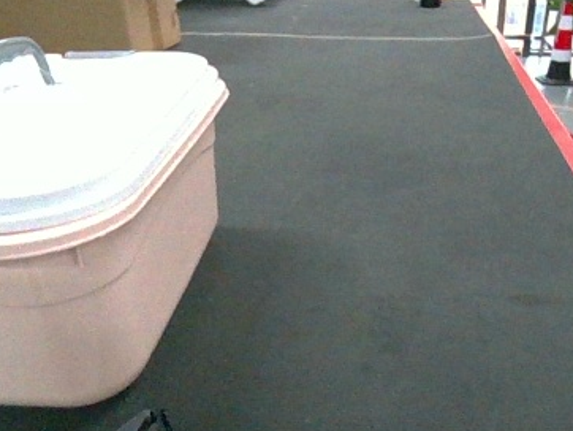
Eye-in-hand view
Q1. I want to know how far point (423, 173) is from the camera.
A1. 79.5 cm

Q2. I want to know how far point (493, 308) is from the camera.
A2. 51.1 cm

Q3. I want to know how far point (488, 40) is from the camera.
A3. 155.9 cm

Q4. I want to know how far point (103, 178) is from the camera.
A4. 37.0 cm

